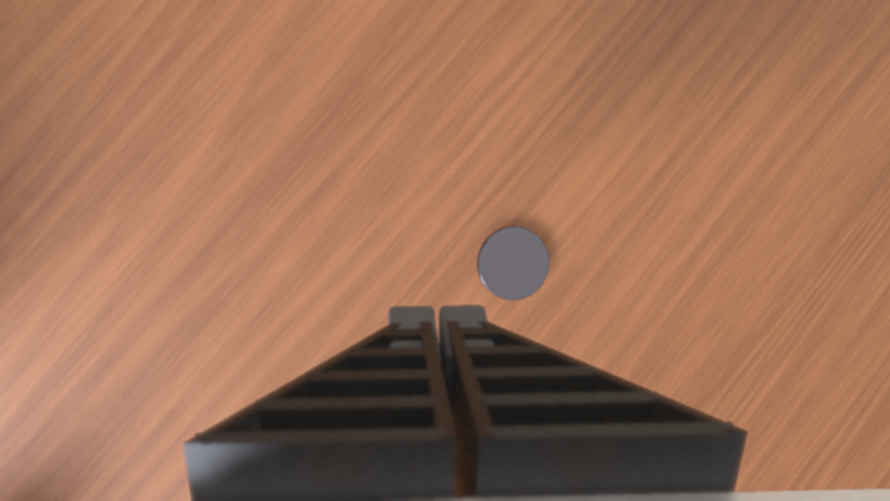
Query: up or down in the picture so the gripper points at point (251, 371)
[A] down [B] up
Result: A
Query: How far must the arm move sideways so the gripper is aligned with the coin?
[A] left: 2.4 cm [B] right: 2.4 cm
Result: B
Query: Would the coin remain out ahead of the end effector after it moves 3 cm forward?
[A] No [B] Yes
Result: B
